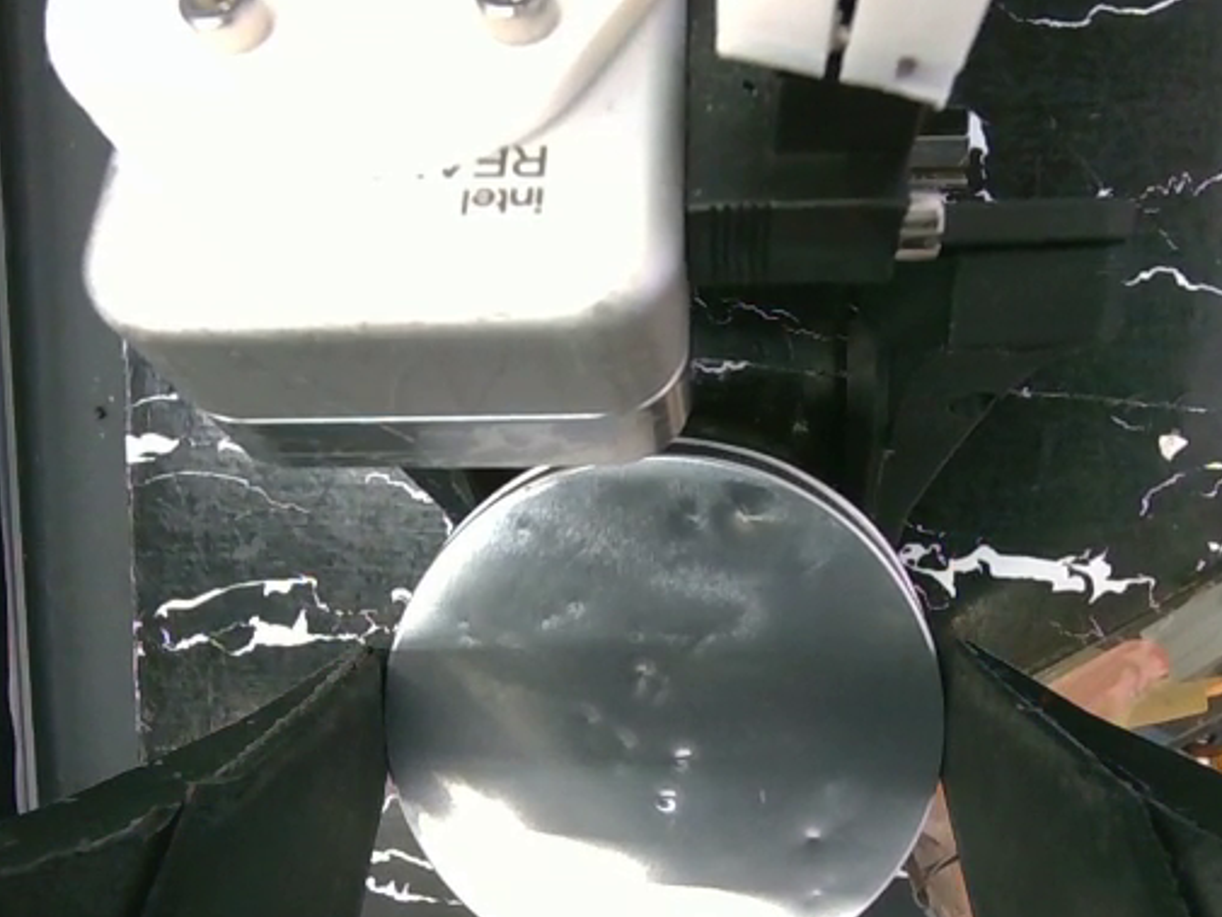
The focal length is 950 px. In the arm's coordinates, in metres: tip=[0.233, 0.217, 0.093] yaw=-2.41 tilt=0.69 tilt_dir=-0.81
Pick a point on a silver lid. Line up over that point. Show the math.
Silver lid: at (669, 714)
Going straight down, the gripper lands at: (663, 666)
Offset right in the image ≈ 0.001 m
Offset up in the image ≈ -0.003 m
Image right, in the arm's axes = (cos(yaw), sin(yaw)) = (cos(-2.41), sin(-2.41)) = (-0.744, -0.668)
Image up, in the arm's axes = (-sin(yaw), cos(yaw)) = (0.668, -0.744)
Move = offset right × image right + offset up × image up = 0.001 × (-0.744, -0.668) + (-0.003) × (0.668, -0.744) = (-0.003, 0.002) m
Target = tip + move = (0.233, 0.217) + (-0.003, 0.002) = (0.230, 0.219) m
Distance to move = √((-0.003)² + 0.002²) = 0.004 m
Lined up before moving (within 0.02 m)? 0.004 < 0.02, so yes
